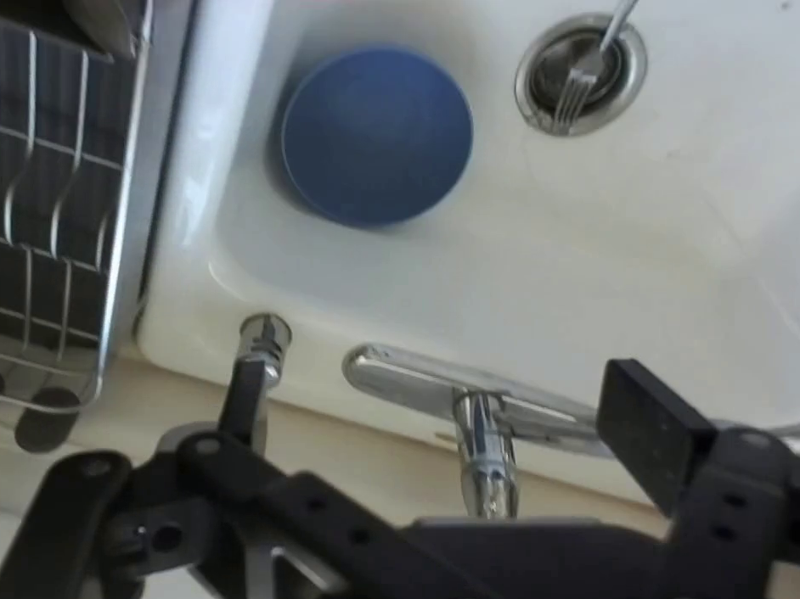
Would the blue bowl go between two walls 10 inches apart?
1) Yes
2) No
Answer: 1
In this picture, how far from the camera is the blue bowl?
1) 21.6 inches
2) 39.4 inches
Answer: 1
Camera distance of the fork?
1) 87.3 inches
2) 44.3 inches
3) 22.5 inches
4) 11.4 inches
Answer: 3
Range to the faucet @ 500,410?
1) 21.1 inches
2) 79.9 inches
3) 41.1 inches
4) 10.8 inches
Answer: 1
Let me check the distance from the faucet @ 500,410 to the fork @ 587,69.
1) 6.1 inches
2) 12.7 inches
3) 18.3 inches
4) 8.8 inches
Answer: 2
